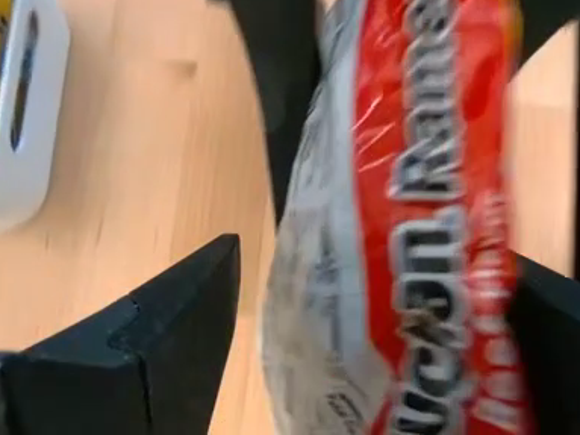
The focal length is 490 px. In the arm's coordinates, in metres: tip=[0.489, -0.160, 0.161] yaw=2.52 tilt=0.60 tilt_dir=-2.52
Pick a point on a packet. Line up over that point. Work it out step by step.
Packet: at (433, 162)
Where the gripper would land: (347, 252)
Error right in the picture ≈ 0.002 m
Error up in the picture ≈ 0.013 m
Picture right, in the arm's axes = (cos(yaw), sin(yaw)) = (cos(2.52), sin(2.52)) = (-0.813, 0.582)
Picture up, in the arm's axes = (-sin(yaw), cos(yaw)) = (-0.582, -0.813)
Move = error right × picture right + error up × picture up = 0.002 × (-0.813, 0.582) + 0.013 × (-0.582, -0.813) = (-0.009, -0.009) m
Goal = tip + move = (0.489, -0.160) + (-0.009, -0.009) = (0.480, -0.169) m
Distance to move = √((-0.009)² + (-0.009)²) = 0.013 m
Lined up before the move (within 0.02 m)? 0.013 < 0.02, so yes
